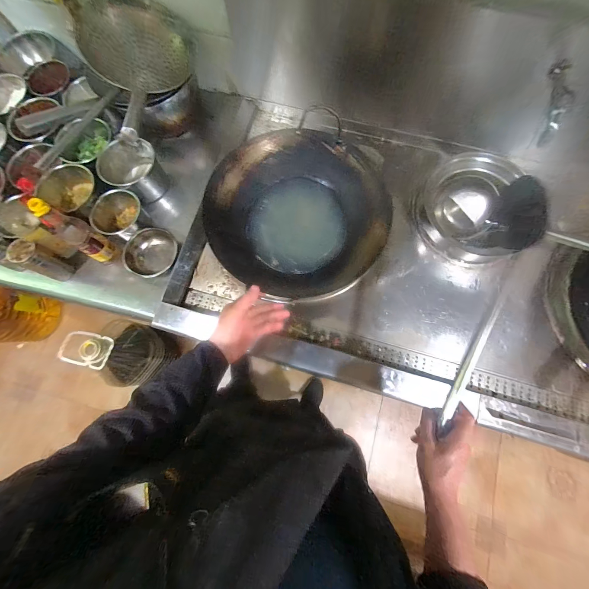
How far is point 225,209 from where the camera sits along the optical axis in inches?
25.98

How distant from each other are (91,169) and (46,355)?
113.7 centimetres

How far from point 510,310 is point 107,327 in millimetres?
1439

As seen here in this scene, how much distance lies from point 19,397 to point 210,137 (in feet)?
4.88

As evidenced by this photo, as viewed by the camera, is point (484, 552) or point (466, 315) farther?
point (484, 552)

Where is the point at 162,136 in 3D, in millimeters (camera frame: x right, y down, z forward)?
(-390, -467, 810)

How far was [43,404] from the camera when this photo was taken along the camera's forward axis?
1.33 meters

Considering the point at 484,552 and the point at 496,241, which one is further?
the point at 484,552

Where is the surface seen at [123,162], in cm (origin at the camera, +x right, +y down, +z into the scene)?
(-50.0, -38.4, 79.7)

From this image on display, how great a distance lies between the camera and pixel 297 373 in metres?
1.40

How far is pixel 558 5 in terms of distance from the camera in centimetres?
63.5

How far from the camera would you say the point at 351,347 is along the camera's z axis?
0.70 meters

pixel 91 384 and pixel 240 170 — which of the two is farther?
pixel 91 384

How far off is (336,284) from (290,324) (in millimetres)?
164

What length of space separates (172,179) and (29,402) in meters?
1.33

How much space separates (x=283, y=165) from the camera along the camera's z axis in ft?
2.29

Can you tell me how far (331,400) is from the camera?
135.2 cm

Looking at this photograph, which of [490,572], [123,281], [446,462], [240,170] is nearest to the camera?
[446,462]

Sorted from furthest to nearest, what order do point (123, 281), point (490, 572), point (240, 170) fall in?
point (490, 572), point (123, 281), point (240, 170)

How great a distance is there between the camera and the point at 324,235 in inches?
27.67

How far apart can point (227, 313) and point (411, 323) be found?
1.726 feet

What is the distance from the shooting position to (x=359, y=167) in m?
0.67

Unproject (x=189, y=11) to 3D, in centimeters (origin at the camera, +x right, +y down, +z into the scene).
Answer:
(-51.4, -139.0, 134.1)
